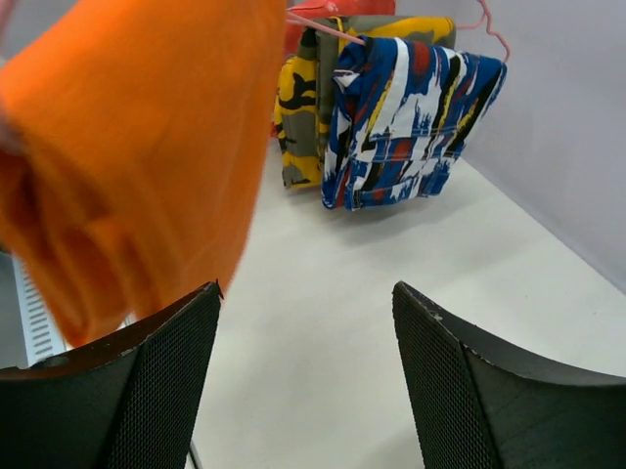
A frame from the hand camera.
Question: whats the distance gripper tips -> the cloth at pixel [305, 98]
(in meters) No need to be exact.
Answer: 0.44

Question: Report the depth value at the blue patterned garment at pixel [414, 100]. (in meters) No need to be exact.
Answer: 0.48

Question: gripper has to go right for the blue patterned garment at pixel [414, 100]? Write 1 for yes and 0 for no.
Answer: 1

